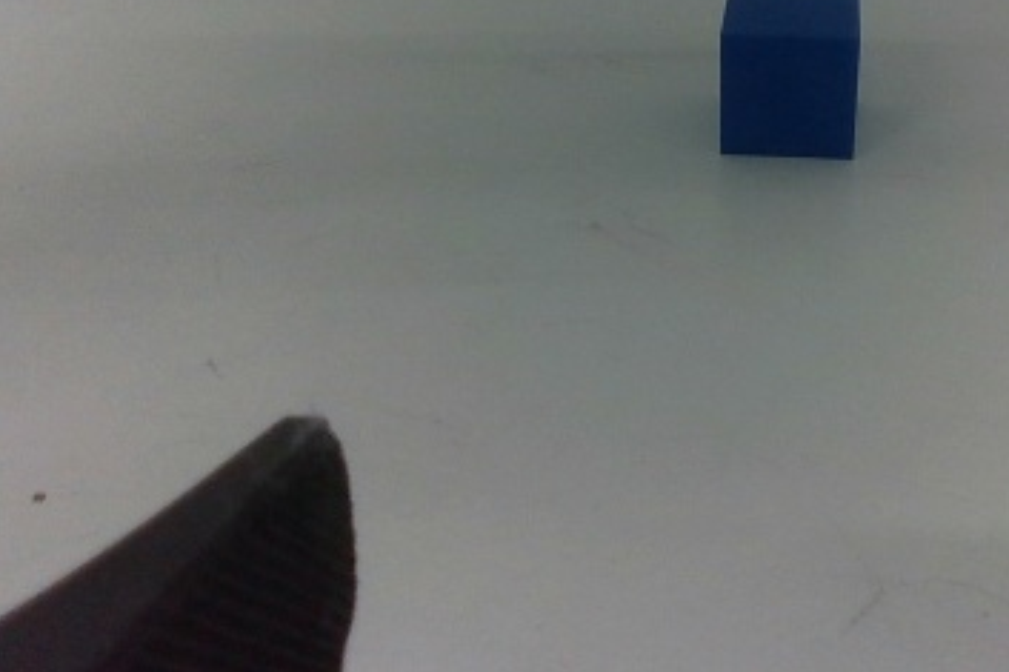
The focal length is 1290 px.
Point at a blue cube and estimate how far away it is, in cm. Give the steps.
Pixel: (787, 21)
Opposite edges: (723, 68), (857, 73)
Apparent size = √((857 - 723)² + (73 - 68)²) = 134 px
Physical size ≈ 4.9 cm
Distance = focal length · physical size / apparent size = 1290 · 4.9 / 134 = 47.2 cm
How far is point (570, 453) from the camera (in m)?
0.348
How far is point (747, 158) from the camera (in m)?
0.492
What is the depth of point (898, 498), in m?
0.331
